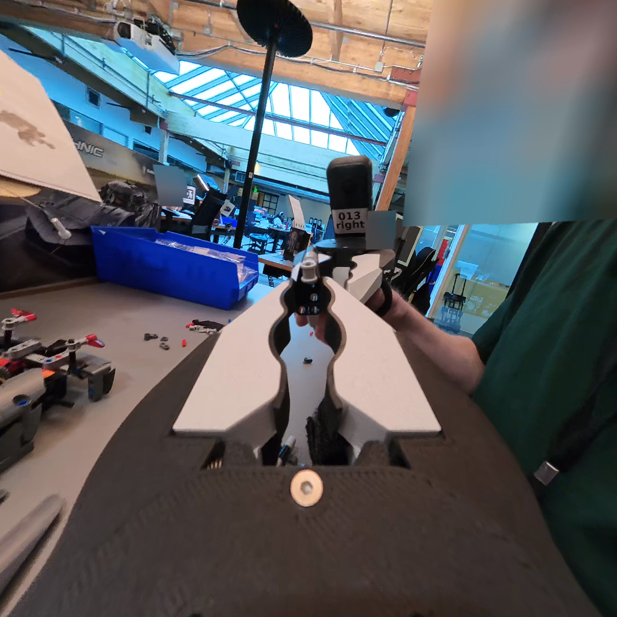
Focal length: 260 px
distance from camera to the point at 39,50: 188.3 in.
more remote of the point at 607,485 and the point at 345,356: The point at 607,485.
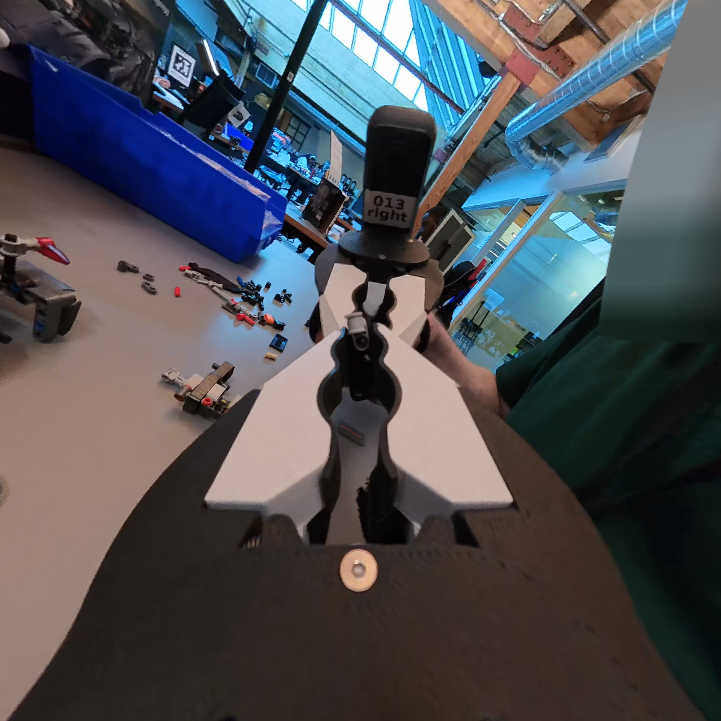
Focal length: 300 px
distance from camera to the point at 239,281: 16.3 in.
more remote of the point at 276,21 and the point at 562,97: The point at 276,21.
